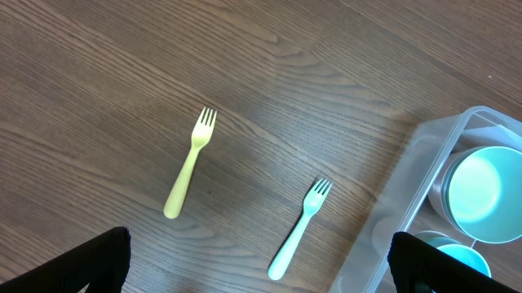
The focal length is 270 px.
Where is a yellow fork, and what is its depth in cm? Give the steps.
Pixel: (201, 133)
Edges: (168, 217), (211, 109)
Apparent size = √((211 - 168)² + (217 - 109)²) = 116 px
Real size ≈ 16.1 cm
Depth = focal length × real size / apparent size = 270 × 16.1 / 116 = 37.5 cm
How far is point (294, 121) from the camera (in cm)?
37.4
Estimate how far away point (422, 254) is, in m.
0.08
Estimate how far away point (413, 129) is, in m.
0.38
